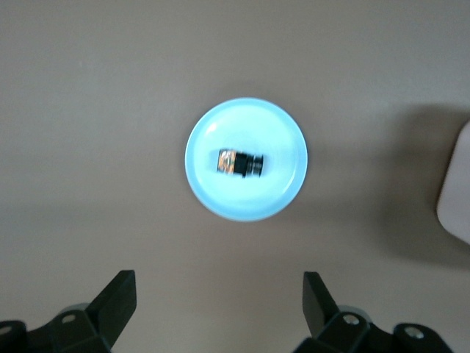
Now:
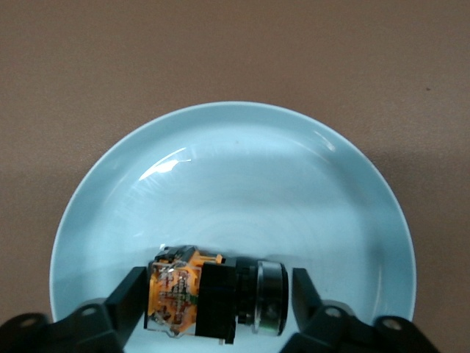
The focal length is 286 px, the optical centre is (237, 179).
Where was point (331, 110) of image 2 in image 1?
[285, 101]
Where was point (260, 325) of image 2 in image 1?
[253, 172]
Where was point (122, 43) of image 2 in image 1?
[209, 73]
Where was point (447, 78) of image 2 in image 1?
[329, 91]
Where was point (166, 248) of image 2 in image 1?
[223, 147]
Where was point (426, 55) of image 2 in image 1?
[322, 82]
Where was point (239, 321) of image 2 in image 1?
[247, 170]
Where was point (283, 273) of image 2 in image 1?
[262, 157]
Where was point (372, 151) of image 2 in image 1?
[299, 117]
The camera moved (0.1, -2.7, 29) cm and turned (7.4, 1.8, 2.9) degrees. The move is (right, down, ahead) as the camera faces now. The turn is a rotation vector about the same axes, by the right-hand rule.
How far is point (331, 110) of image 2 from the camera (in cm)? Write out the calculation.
In image 1: (285, 101)
Lens distortion: small
Without the rotation = (285, 101) rotated by (-7.4, -1.8, -2.9) degrees = (272, 138)
Parallax in x = 272 − 331 = -59 px
Pixels from centre = 272 − 237 = 35 px
Depth = (focal length × move right − pixels from centre × move ahead) / parallax = (286 × 0.1 − 35 × 29) / (-59) = (28.6 − 1015) / (-59) = -986.4 / (-59) = 16.7 cm
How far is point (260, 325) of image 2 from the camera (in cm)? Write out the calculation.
In image 1: (253, 172)
Lens distortion: small
Without the rotation = (253, 172) rotated by (-7.4, -1.8, -2.9) degrees = (245, 208)
Parallax in y = 208 − 325 = -117 px
Pixels from centre = 208 − 179 = 29 px
Depth = (focal length × move down − pixels from centre × move ahead) / parallax = (286 × (-2.7) − 29 × 29) / (-117) = (-772.2 − 841) / (-117) = -1613.2 / (-117) = 13.8 cm
